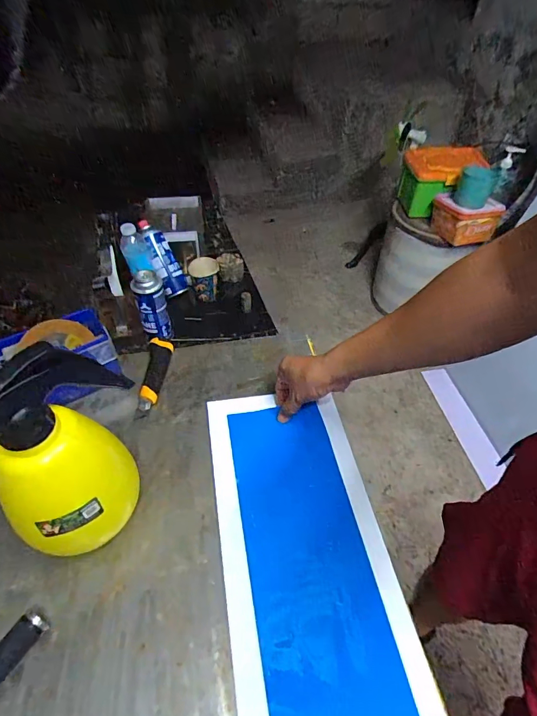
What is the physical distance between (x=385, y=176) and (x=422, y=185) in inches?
30.58

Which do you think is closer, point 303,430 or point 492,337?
point 492,337

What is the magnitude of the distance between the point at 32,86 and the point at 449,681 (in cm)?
172.2

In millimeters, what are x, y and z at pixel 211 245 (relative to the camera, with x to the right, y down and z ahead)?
(-174, -344, 1237)

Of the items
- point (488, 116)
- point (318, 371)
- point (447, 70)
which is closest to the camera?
point (318, 371)

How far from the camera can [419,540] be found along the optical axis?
1241mm

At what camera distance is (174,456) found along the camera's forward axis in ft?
1.889

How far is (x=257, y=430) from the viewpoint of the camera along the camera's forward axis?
0.614m

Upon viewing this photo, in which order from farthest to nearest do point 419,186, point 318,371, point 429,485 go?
point 419,186, point 429,485, point 318,371

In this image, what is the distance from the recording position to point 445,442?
1472mm

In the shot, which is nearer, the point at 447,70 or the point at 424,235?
the point at 424,235

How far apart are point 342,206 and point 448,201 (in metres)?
0.907

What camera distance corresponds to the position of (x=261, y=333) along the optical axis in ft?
3.316

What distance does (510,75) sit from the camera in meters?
1.962

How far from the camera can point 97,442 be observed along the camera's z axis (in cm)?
45.4

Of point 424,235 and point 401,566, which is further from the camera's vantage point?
point 424,235

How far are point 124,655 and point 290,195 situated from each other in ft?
7.481

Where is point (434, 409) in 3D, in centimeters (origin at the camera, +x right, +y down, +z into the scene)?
(64.7, 20.1, 157.6)

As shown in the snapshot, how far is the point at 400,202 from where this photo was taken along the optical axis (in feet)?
5.393

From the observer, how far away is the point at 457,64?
6.320ft

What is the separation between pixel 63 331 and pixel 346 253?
73.42 inches

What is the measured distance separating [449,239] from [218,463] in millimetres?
1357

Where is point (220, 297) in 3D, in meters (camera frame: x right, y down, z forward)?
(-0.133, -0.167, 1.124)
